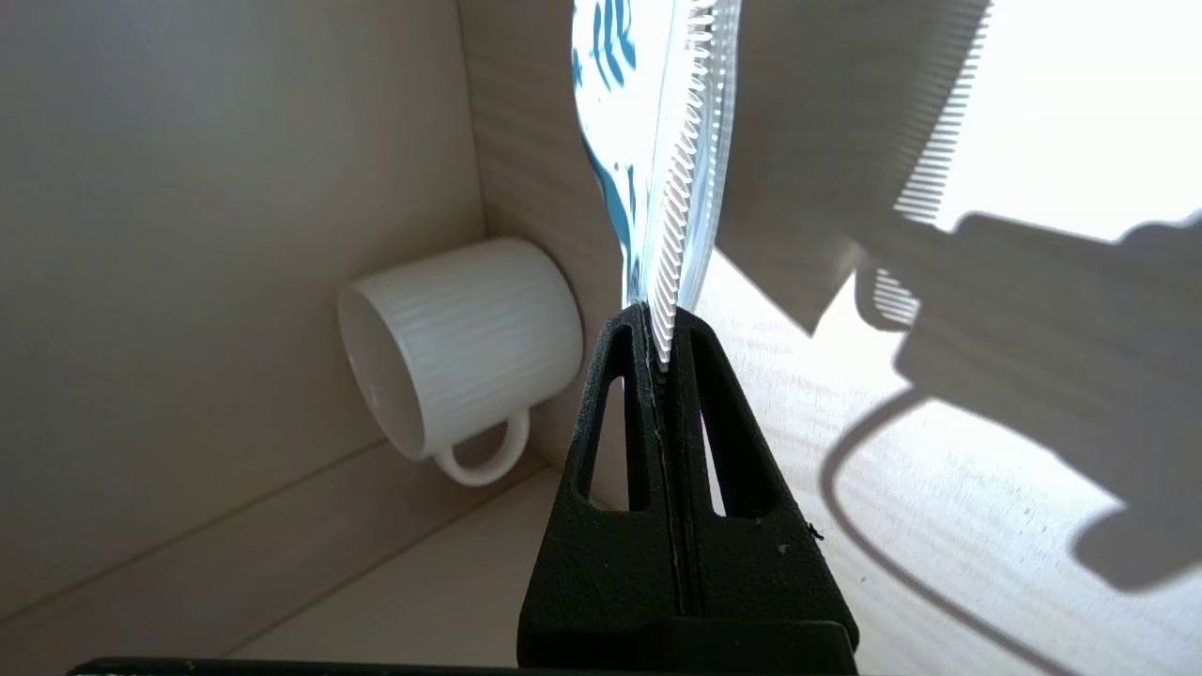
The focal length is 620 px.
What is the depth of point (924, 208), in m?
0.175
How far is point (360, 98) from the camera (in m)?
0.288
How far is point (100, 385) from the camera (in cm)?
26.0
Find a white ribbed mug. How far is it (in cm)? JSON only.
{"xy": [469, 346], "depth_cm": 28.0}
